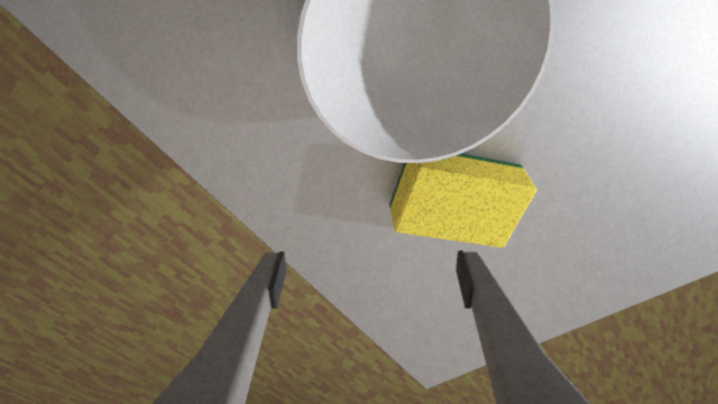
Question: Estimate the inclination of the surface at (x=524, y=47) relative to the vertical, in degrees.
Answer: 26

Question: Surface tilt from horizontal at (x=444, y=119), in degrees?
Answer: 54

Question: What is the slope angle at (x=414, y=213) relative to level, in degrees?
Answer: 0

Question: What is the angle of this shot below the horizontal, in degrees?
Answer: 52

